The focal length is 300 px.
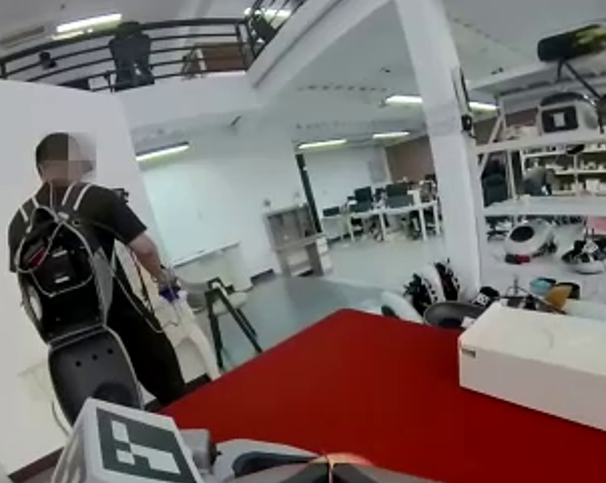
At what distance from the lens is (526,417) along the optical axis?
0.263m

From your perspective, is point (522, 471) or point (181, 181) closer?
point (522, 471)

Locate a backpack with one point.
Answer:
(79, 291)

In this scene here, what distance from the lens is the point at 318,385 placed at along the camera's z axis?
1.545 feet

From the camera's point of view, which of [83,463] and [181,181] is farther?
[181,181]

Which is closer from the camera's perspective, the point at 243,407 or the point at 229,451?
the point at 229,451

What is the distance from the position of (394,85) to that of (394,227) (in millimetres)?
2646

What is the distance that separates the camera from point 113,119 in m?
1.824

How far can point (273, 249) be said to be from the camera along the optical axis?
511.9cm

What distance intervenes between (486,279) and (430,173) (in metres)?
4.295

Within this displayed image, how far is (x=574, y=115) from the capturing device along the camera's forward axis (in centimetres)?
139.7

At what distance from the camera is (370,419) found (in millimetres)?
355

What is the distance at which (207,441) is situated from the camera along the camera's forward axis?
0.536 feet

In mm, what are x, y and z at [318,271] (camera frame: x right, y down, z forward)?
(246, 493, 5081)

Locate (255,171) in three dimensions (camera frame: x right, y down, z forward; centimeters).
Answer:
(-77.2, -116.0, 512.2)

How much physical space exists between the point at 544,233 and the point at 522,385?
2120mm

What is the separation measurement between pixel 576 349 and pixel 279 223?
495.0 cm

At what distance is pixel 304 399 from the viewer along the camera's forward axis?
443mm
